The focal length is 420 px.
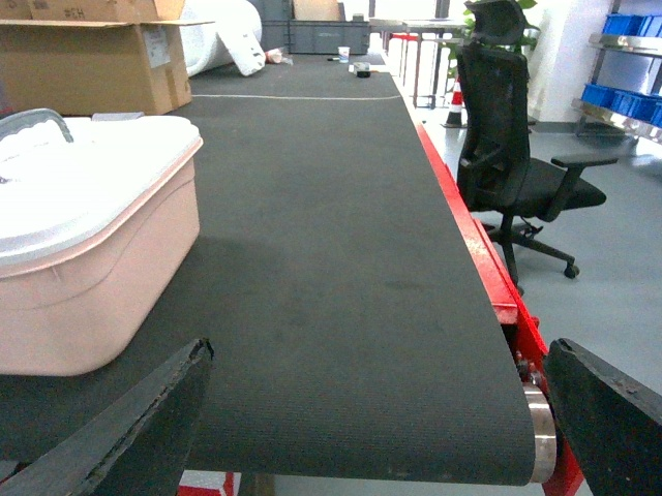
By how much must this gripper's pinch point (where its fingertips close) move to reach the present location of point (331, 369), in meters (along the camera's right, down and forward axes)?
(-0.016, 0.082, 0.283)

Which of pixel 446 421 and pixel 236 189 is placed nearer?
pixel 446 421

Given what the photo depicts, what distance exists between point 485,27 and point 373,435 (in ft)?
5.274

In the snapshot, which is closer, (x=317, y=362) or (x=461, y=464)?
(x=461, y=464)

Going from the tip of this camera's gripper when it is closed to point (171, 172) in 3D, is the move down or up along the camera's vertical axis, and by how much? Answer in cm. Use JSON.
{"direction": "up", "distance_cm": 11.1}

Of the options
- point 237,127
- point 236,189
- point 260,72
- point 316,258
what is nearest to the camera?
point 316,258

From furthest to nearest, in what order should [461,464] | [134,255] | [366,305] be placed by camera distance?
[366,305], [134,255], [461,464]

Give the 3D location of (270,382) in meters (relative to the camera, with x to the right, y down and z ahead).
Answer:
(-0.062, 0.114, 0.372)

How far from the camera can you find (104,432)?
0.071m

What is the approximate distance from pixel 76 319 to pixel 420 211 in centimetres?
50.8

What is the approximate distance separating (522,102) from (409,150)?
713mm

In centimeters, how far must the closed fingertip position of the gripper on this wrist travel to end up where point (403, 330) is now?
33.6

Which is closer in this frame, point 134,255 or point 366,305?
point 134,255

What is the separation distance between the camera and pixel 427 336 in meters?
0.421

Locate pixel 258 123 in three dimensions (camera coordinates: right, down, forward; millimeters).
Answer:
(-226, -376, 1157)

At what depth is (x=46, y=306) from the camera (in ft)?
0.991

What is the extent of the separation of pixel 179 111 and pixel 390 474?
1.257 metres

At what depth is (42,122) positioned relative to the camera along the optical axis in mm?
412

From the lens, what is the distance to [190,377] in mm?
91

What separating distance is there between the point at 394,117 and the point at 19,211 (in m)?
1.094

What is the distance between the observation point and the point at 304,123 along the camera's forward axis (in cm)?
116.0

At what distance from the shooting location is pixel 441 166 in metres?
0.871

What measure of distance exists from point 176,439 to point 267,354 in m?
0.319

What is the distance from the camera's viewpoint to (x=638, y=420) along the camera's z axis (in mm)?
71

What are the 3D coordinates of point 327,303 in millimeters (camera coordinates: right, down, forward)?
(-13, 52, 465)

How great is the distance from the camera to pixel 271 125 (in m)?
1.147

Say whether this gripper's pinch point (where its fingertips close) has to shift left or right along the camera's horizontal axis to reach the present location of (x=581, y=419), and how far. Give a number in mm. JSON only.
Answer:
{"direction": "right", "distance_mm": 42}
